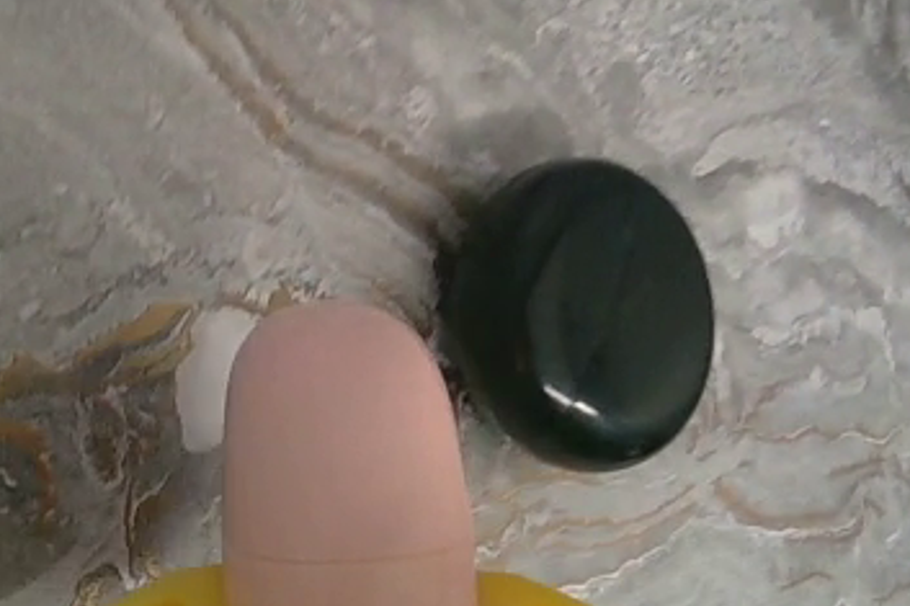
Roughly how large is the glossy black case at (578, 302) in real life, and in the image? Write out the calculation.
True span ≈ 4.8 cm
Opposite edges: (493, 189), (677, 435)
Apparent span = √((677 − 493)² + (435 − 189)²) = 307 px
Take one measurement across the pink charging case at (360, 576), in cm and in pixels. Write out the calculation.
True span ≈ 1.9 cm
Opposite edges: (231, 599), (472, 557)
Apparent span = √((472 − 231)² + (599 − 557)²) = 245 px
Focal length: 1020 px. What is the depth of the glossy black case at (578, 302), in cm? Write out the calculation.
Depth = focal length × true span / apparent span = 1020 × 4.8 / 307 = 15.9 cm
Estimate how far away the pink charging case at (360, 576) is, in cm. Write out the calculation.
Depth = focal length × true span / apparent span = 1020 × 1.9 / 245 = 7.9 cm
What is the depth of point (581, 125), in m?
0.182
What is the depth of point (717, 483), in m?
0.193
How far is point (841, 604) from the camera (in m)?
0.212
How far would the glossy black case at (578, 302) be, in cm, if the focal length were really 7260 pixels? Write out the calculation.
Depth = focal length × true span / apparent span = 7260 × 4.8 / 307 = 113.5 cm
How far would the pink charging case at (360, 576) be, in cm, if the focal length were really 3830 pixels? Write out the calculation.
Depth = focal length × true span / apparent span = 3830 × 1.9 / 245 = 29.7 cm
